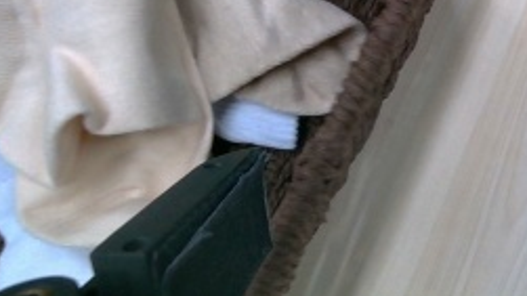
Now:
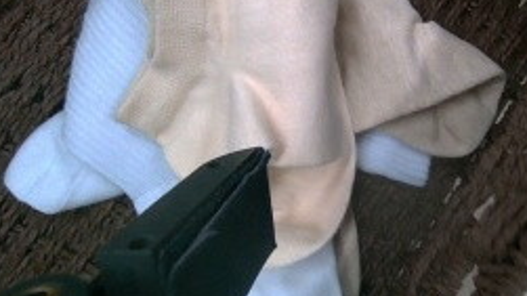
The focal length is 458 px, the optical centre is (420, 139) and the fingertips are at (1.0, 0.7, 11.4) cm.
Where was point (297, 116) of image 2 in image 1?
[115, 79]
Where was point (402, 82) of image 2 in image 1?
[249, 43]
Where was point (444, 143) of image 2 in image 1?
[309, 102]
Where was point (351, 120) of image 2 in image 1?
[205, 89]
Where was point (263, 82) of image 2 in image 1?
[80, 51]
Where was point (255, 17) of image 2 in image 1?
out of view
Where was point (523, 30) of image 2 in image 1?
out of view
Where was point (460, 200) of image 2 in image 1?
[312, 150]
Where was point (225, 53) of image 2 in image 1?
[44, 30]
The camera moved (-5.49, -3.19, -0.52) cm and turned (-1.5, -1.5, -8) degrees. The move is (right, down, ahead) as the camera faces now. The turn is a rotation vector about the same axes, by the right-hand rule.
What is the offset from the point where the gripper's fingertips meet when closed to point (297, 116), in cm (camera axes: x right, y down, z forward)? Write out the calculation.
In image 1: (115, 79)
Lens distortion: small
Without the rotation = (115, 79) rotated by (1.5, 1.5, 8) degrees = (142, 27)
Parallax in x = 142 - 297 = -155 px
Pixels from centre = 142 - 420 = -278 px
Depth = (focal length * move right - pixels from centre * move ahead) / parallax = (458 * (-5.49) - (-278) * (-0.52)) / (-155) = (-2514.42 - 144.56) / (-155) = -2658.98 / (-155) = 17.2 cm
Right of the camera = (x - centre x) * depth / focal length = (297 - 420) * 17.2 / 458 = -4.6 cm
Down from the camera = (y - centre y) * depth / focal length = (116 - 139) * 17.2 / 458 = -0.9 cm
From the fingertips = (right, down, depth) - fingertips = (-4.6, -0.9, 17.2) - (1.0, 0.7, 11.4) = (-5.6, -1.6, 5.8) cm
Between the fingers? no
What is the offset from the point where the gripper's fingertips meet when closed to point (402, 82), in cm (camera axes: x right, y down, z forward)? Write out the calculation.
In image 1: (249, 43)
Lens distortion: small
Without the rotation = (249, 43) rotated by (1.5, 1.5, 8) degrees = (277, 9)
Parallax in x = 277 - 402 = -125 px
Pixels from centre = 277 - 420 = -143 px
Depth = (focal length * move right - pixels from centre * move ahead) / parallax = (458 * (-5.49) - (-143) * (-0.52)) / (-125) = (-2514.42 - 74.36) / (-125) = -2588.78 / (-125) = 20.7 cm
Right of the camera = (x - centre x) * depth / focal length = (402 - 420) * 20.7 / 458 = -0.8 cm
Down from the camera = (y - centre y) * depth / focal length = (82 - 139) * 20.7 / 458 = -2.6 cm
From the fingertips = (right, down, depth) - fingertips = (-0.8, -2.6, 20.7) - (1.0, 0.7, 11.4) = (-1.8, -3.3, 9.3) cm
Between the fingers? no
